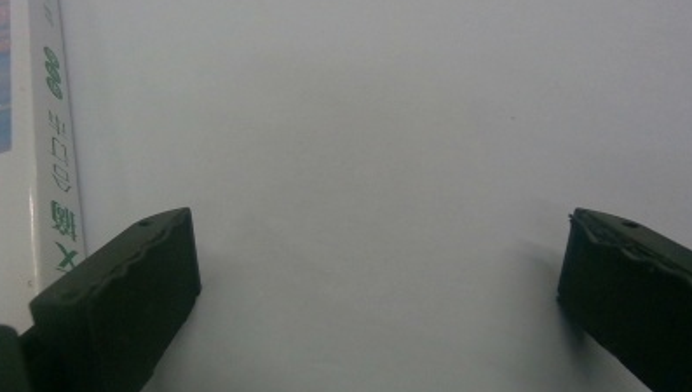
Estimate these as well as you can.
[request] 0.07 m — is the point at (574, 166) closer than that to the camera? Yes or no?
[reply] no
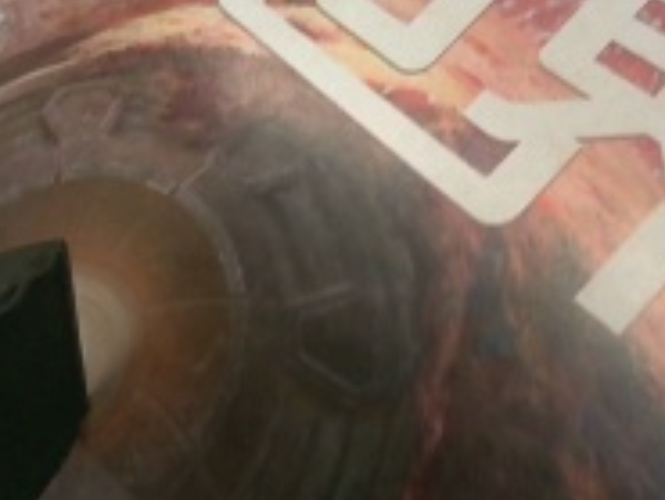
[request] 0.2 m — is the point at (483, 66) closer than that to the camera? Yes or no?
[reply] yes
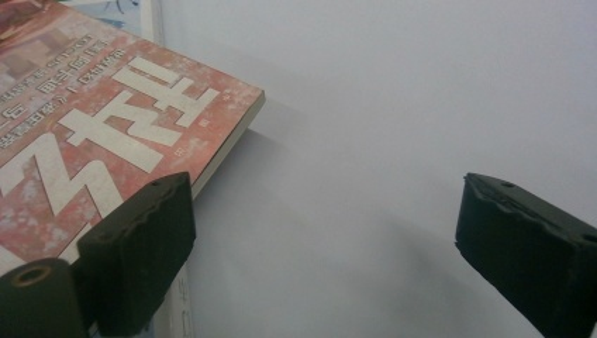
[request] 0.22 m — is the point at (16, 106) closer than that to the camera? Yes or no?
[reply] yes
